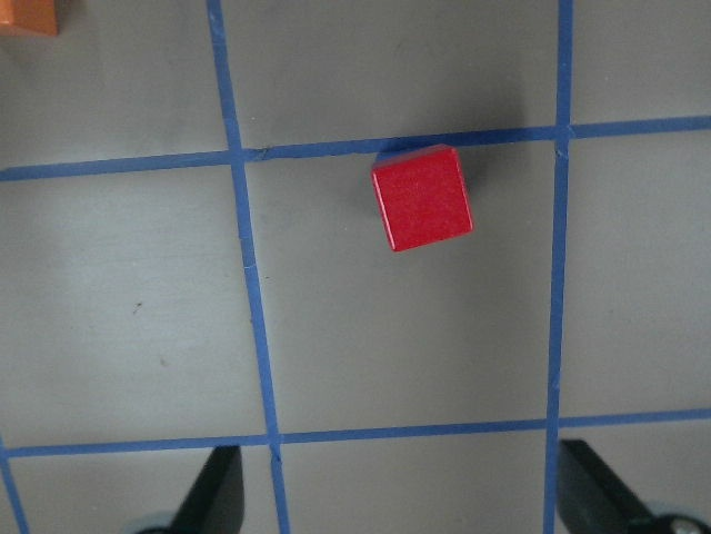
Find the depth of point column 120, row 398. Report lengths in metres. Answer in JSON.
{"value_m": 0.437}
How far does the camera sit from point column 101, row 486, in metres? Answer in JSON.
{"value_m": 0.462}
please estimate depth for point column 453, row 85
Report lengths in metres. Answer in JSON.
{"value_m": 0.365}
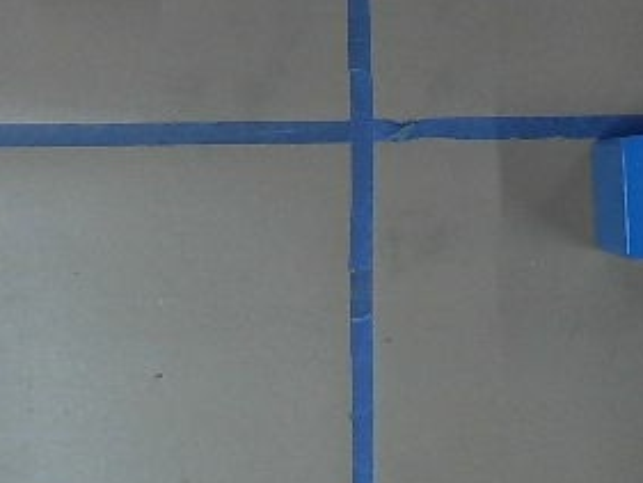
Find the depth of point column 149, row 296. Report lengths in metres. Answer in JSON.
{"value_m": 0.485}
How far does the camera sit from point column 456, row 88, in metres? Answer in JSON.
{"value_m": 0.477}
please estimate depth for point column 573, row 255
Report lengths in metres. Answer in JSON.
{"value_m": 0.480}
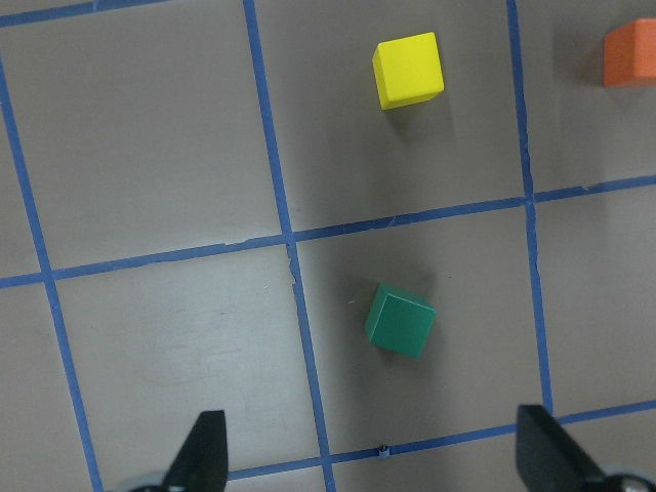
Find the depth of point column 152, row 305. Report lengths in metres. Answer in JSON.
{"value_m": 0.476}
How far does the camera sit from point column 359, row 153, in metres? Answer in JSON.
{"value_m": 0.463}
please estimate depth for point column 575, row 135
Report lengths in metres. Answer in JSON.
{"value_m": 0.468}
